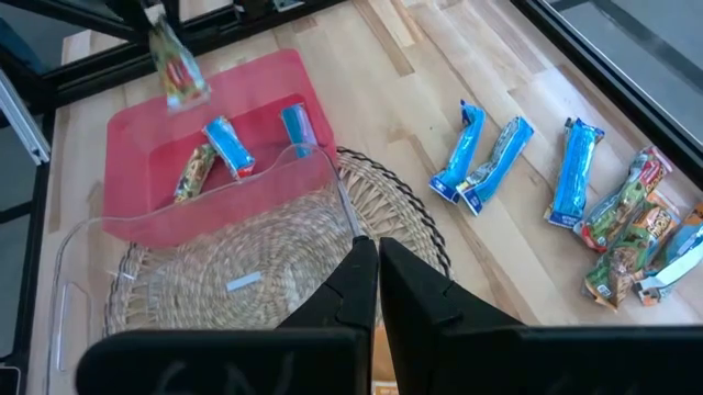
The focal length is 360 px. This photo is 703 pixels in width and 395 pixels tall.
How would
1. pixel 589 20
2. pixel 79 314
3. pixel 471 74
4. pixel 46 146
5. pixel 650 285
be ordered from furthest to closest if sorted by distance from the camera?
pixel 589 20 → pixel 46 146 → pixel 471 74 → pixel 79 314 → pixel 650 285

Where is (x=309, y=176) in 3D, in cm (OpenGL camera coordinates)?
(-4.3, 2.0, -38.9)

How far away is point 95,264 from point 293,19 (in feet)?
1.511

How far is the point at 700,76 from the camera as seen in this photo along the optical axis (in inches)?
54.77

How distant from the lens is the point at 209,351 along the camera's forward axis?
0.110 ft

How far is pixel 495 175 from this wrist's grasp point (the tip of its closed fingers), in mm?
307

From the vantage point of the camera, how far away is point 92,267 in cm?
42.2

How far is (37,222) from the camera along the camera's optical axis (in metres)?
0.468

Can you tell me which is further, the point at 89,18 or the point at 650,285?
the point at 89,18

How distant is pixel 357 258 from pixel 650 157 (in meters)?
0.407

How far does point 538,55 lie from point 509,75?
5.3 cm

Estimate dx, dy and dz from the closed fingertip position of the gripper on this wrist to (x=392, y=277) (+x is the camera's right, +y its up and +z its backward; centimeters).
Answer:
(0.0, -0.1, 2.5)

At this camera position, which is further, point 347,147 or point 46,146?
point 46,146

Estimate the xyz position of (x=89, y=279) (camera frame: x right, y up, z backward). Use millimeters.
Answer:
(-304, -99, -414)

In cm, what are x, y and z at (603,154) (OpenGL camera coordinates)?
(28.3, 4.5, -39.4)

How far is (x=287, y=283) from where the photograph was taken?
0.374 m

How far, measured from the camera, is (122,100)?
557 mm

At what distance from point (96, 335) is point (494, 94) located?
21.31 inches

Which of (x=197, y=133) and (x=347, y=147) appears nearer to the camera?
(x=347, y=147)

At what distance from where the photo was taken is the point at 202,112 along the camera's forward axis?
0.490m

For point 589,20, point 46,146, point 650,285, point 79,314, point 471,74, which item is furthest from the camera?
point 589,20

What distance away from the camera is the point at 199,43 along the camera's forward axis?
1.859ft

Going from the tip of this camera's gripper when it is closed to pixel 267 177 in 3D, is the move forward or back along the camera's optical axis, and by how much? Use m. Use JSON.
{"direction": "forward", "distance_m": 0.250}

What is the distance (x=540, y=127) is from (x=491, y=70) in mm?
107

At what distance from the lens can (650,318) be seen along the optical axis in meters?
0.314

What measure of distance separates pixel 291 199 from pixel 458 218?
0.188 metres

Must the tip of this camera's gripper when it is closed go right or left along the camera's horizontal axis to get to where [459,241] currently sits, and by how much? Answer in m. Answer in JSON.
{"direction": "right", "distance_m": 0.105}
